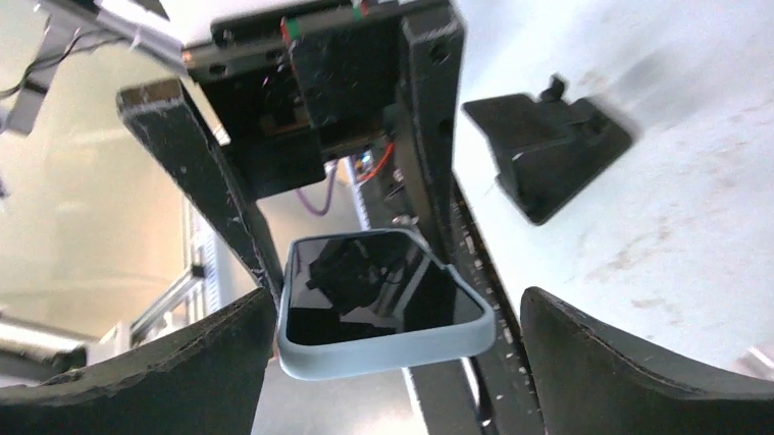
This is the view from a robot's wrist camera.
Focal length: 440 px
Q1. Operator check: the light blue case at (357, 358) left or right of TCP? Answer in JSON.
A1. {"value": "left"}

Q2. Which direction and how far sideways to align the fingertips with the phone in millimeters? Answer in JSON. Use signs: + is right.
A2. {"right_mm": -4}

